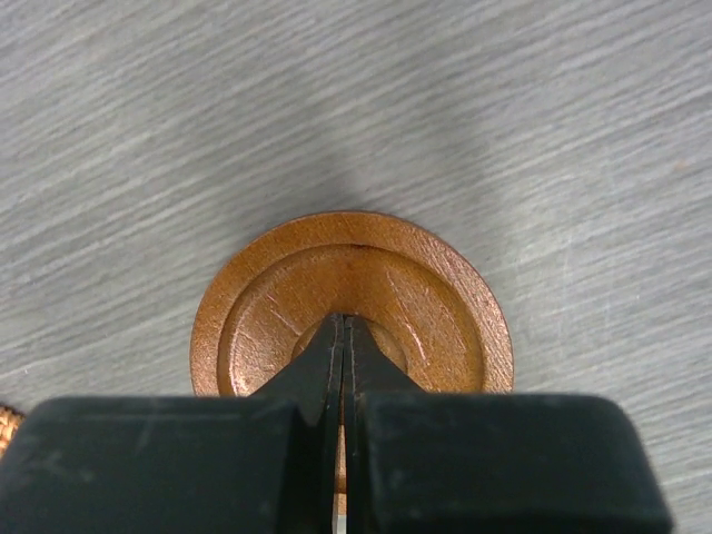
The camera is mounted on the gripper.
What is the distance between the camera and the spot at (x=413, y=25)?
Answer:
I'd estimate 13.3 cm.
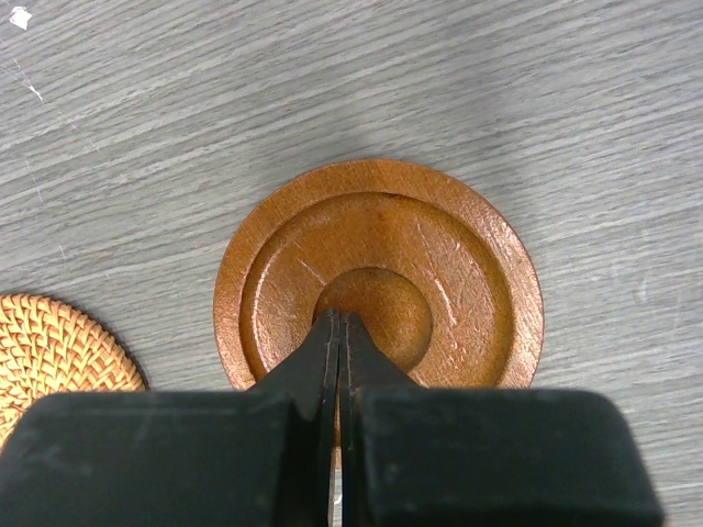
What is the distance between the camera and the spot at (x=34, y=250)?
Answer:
I'd estimate 16.5 cm.
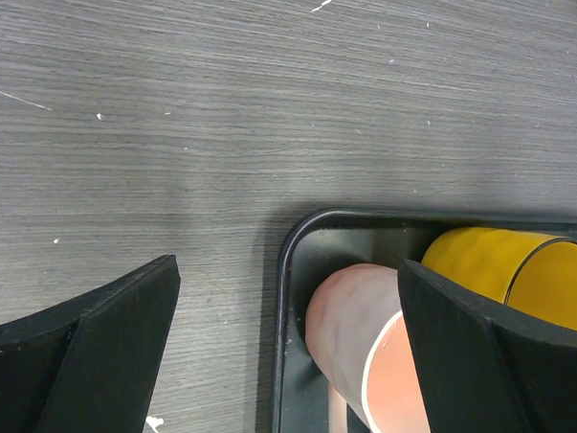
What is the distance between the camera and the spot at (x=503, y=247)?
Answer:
I'd estimate 23.0 cm.
